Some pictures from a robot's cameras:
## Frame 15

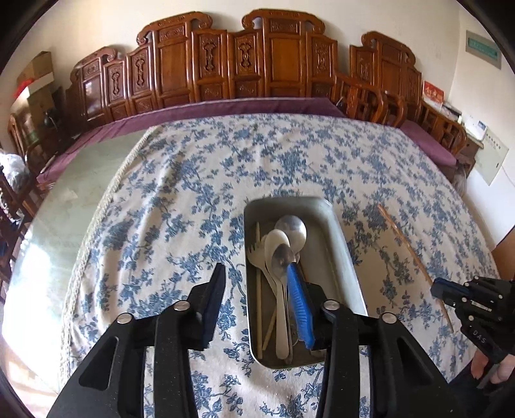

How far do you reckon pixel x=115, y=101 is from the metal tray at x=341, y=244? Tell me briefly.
~1607 mm
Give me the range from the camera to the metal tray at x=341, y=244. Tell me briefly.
Looks like 230 mm.
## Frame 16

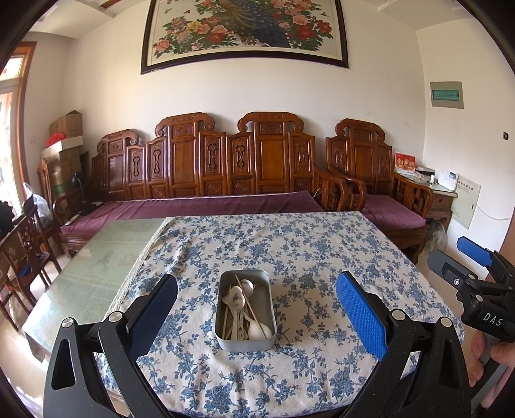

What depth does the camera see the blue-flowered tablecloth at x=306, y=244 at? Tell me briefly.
Roughly 703 mm.
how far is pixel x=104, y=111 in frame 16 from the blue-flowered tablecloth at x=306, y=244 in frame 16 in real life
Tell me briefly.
I'd say 2109 mm.
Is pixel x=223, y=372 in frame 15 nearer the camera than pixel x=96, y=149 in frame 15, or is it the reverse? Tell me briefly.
Pixel x=223, y=372 in frame 15 sits closer.
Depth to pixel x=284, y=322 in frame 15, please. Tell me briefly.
199 mm.
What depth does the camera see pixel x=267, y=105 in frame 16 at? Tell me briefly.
1400 mm or so.
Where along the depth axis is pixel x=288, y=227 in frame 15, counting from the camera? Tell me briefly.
I'd say 252 mm.
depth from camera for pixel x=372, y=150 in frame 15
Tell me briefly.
About 473 mm.
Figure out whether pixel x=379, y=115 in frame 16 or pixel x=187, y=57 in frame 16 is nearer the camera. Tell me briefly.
I'd say pixel x=187, y=57 in frame 16.
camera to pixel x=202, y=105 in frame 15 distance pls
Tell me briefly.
Roughly 996 mm from the viewpoint.
